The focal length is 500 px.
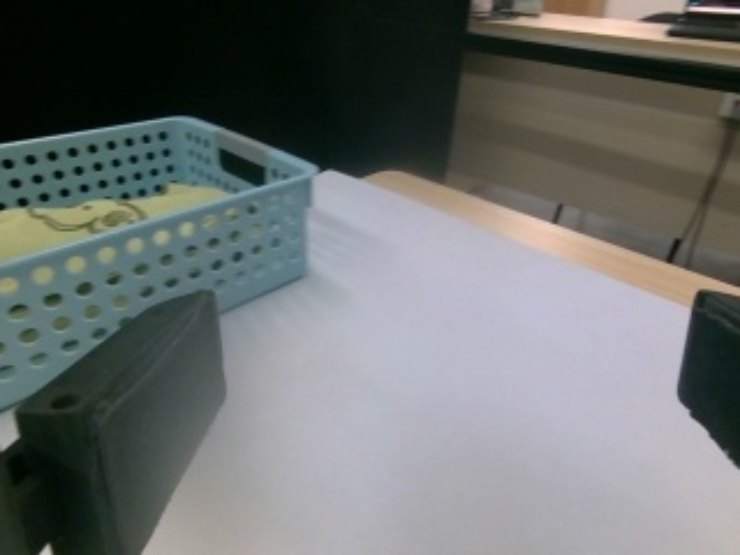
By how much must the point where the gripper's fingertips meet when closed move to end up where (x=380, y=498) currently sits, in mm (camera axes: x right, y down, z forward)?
(-12, 95, 119)

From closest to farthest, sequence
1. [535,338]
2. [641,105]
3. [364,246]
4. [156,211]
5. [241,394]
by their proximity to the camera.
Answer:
[241,394], [535,338], [156,211], [364,246], [641,105]

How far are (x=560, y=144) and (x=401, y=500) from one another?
1.394 meters

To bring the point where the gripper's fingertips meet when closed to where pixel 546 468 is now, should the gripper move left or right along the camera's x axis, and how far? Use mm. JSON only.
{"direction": "right", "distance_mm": 71}

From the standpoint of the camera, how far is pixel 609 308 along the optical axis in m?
0.353

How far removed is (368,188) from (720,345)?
476 millimetres

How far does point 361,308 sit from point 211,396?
10.47 inches

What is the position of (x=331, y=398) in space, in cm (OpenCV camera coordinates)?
(-2.1, 6.8, 28.4)

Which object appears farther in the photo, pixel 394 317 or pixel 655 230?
pixel 655 230

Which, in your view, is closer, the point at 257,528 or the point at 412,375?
the point at 257,528

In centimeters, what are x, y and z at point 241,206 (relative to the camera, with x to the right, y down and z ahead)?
(-7.9, -4.4, 32.1)

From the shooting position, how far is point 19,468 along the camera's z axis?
61 mm

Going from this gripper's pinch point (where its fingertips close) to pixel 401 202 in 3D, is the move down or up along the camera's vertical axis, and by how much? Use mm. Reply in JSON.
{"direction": "up", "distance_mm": 82}

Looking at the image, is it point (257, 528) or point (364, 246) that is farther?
point (364, 246)

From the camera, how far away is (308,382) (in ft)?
0.972

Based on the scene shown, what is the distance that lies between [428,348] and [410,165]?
1.022 meters

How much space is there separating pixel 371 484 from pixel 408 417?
46 mm

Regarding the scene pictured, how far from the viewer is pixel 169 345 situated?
0.253 ft

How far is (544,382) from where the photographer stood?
292 mm

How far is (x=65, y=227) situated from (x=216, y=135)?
145 mm

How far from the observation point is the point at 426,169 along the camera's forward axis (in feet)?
4.378

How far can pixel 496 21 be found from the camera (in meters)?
1.362

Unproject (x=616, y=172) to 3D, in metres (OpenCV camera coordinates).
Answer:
(0.686, -0.293, 1.345)

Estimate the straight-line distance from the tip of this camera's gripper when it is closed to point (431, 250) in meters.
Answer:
0.318

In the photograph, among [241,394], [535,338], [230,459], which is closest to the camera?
[230,459]

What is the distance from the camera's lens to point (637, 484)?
232 mm

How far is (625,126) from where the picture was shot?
1281mm
